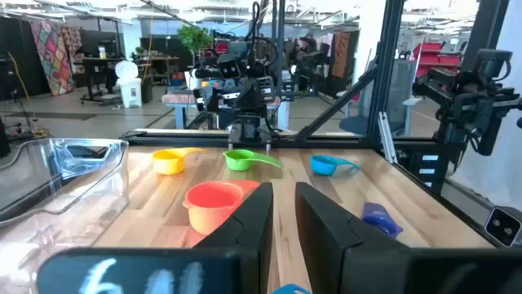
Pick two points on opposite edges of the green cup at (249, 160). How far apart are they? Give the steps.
Actual size ~ 12.0 cm
Opposite edges: (226, 160), (278, 160)
Size in pixels = 278 - 226 = 52 px
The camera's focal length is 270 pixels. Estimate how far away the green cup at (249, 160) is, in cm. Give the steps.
Depth = focal length * actual size / size in pixels = 270 * 12.0 / 52 = 62.3 cm
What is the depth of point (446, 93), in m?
0.734
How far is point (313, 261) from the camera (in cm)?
8.2
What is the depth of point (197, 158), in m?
0.682
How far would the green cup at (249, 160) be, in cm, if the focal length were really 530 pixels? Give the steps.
Depth = focal length * actual size / size in pixels = 530 * 12.0 / 52 = 122.3 cm
